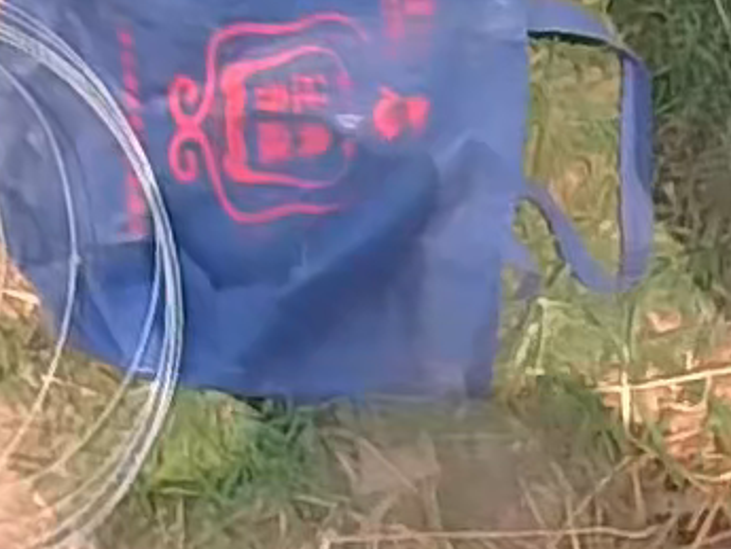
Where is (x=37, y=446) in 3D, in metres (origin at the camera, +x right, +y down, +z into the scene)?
(-0.236, 0.127, 0.949)

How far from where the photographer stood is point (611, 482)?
2.973 feet

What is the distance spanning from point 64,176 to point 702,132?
1.416ft

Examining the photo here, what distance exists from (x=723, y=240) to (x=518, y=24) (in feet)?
0.683

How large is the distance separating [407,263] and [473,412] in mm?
122

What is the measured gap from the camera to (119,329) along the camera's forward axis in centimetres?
85.8

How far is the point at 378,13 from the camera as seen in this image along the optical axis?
87.5 centimetres

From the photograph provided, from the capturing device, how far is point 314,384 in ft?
2.977

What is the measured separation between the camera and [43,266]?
0.864m

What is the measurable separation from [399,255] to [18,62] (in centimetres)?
27.2

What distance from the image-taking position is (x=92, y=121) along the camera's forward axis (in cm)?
87.7

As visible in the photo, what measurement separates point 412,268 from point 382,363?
0.077 metres

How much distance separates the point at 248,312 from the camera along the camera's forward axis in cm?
88.5

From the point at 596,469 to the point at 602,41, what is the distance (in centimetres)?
30.3

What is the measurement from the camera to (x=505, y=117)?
2.839 ft

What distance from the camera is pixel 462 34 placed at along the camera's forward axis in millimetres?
861

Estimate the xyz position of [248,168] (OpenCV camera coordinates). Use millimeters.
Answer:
(-76, -69, 884)

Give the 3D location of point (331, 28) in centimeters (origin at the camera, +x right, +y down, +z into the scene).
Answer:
(-1.9, -16.0, 87.1)
